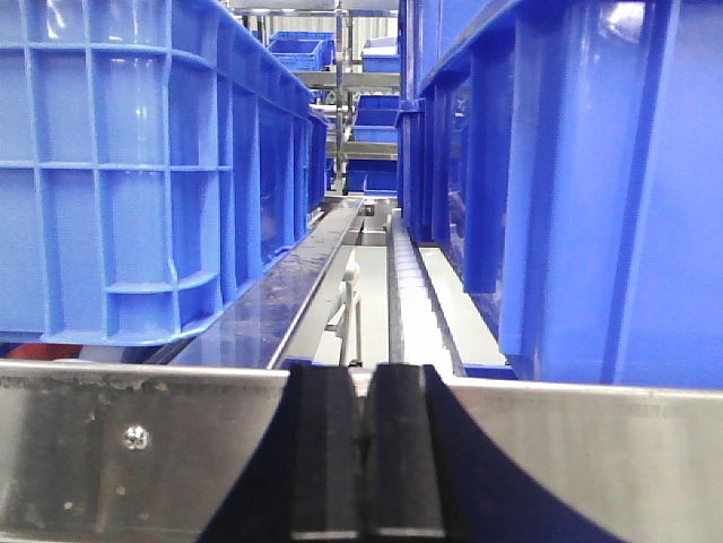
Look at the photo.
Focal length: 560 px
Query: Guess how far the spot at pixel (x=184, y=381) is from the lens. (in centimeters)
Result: 21.1 cm
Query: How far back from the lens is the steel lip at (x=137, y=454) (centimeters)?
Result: 20.6 cm
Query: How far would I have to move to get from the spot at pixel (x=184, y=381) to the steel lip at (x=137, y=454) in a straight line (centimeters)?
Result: 3.0 cm
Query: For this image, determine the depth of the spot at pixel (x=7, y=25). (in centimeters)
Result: 22.9 cm
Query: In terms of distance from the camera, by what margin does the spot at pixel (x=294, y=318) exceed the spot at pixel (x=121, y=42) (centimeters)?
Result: 9.6 cm
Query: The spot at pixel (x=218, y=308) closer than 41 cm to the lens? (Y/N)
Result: Y
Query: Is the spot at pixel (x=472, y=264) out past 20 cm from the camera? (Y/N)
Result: Y
